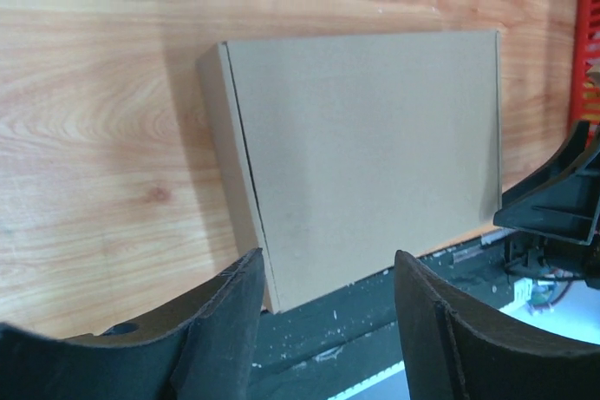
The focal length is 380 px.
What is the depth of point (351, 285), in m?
0.379
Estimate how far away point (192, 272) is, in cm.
29.2
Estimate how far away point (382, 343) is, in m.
0.410
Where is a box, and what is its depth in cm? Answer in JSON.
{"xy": [354, 117], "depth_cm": 27.4}
